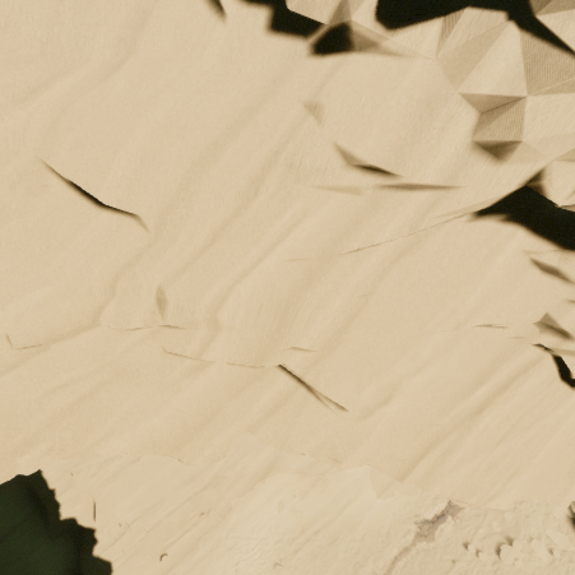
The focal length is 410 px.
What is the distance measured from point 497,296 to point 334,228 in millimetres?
3245

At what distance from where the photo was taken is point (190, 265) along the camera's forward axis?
270 inches

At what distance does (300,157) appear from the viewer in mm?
6241

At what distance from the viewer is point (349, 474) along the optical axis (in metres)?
22.5

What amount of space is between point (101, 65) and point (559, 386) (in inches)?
466

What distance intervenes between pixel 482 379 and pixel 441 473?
2237mm

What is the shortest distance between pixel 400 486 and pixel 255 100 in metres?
22.3

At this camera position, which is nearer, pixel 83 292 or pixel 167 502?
pixel 83 292

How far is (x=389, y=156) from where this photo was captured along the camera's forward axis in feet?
18.5

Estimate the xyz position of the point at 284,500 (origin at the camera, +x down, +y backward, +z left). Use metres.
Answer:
(11.36, -22.34, 0.09)

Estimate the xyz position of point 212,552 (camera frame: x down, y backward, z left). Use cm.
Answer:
(1311, -2090, 369)

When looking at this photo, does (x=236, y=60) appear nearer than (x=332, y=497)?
Yes

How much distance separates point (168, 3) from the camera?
21.3ft

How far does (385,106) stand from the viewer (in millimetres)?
5590

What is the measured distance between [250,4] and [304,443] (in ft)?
25.0

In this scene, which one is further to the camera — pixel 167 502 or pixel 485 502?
pixel 167 502

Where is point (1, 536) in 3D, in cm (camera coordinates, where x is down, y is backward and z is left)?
(1178, -2036, 1355)

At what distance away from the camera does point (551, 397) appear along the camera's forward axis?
378 inches

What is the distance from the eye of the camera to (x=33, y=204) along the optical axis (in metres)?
7.43

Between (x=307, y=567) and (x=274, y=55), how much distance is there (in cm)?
2295

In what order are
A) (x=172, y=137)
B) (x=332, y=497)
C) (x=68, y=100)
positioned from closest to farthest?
1. (x=172, y=137)
2. (x=68, y=100)
3. (x=332, y=497)

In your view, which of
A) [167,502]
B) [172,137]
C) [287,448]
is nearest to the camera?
[172,137]

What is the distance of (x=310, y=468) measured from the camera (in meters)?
21.3
